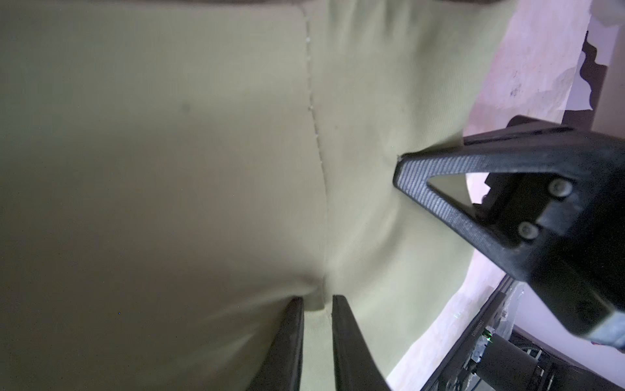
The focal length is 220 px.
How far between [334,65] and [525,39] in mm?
238

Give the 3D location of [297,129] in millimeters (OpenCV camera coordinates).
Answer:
(-6, -17, 68)

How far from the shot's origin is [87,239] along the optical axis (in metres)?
0.05

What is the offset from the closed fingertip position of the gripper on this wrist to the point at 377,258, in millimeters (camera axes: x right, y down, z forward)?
(34, -15, 21)

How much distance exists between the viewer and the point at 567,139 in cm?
9.1

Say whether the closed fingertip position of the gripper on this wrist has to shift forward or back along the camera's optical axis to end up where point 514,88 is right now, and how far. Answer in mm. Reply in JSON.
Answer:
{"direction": "forward", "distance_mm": 111}

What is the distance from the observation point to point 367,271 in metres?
0.11

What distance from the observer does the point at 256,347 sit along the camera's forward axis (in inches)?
3.23

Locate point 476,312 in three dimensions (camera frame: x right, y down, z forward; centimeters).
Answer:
(23.9, 17.5, 32.3)

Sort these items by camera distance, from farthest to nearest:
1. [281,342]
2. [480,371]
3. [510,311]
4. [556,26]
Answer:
1. [510,311]
2. [480,371]
3. [556,26]
4. [281,342]

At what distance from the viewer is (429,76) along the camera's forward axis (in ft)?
0.31

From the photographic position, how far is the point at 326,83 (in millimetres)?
68

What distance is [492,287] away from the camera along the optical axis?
34.5 centimetres

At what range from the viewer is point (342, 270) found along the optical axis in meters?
0.10

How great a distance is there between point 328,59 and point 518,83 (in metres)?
0.24

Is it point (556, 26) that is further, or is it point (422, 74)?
point (556, 26)

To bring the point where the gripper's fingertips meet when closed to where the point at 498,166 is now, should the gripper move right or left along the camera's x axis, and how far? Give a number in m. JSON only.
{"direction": "right", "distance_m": 0.081}

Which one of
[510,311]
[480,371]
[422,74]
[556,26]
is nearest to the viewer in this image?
[422,74]

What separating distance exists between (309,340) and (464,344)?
0.32 meters

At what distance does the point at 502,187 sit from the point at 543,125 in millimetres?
33

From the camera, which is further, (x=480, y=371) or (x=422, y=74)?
(x=480, y=371)

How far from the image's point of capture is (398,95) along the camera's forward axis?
87 mm

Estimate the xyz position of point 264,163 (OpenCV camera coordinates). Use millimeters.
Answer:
(-16, -7, 67)

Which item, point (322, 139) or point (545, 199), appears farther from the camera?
point (545, 199)

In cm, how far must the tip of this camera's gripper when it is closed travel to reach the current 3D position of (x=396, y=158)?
7.5

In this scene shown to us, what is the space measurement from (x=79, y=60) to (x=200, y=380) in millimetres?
90
